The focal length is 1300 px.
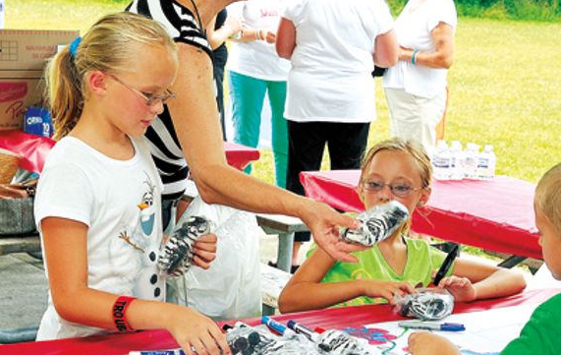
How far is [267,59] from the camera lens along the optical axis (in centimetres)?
793

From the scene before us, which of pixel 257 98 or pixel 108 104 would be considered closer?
pixel 108 104

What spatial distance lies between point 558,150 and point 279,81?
8605 mm

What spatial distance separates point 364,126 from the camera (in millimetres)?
7095

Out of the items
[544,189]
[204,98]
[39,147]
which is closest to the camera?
[544,189]

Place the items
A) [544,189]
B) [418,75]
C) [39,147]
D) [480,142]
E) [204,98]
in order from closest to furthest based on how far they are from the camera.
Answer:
[544,189] → [204,98] → [39,147] → [418,75] → [480,142]

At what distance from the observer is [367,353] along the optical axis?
271 centimetres

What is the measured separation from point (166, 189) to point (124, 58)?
0.55 m

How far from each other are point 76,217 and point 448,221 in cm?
251

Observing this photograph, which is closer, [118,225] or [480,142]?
[118,225]

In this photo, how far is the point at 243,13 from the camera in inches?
313

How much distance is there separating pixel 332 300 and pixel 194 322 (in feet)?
2.39

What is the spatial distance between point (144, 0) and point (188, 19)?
13 cm

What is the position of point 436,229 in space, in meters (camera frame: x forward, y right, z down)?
(5.06, 0.61, 0.20)

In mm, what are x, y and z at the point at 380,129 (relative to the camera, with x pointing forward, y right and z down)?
(16461, 1272, -611)

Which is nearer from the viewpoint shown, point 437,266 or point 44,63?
point 437,266

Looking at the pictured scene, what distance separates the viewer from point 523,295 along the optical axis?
3.51 meters

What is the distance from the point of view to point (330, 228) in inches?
119

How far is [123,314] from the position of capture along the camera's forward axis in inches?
106

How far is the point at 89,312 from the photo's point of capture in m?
2.72

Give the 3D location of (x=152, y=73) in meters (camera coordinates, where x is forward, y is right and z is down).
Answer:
(2.80, -0.27, -0.22)

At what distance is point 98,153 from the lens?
284 cm

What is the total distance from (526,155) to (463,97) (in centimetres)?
433
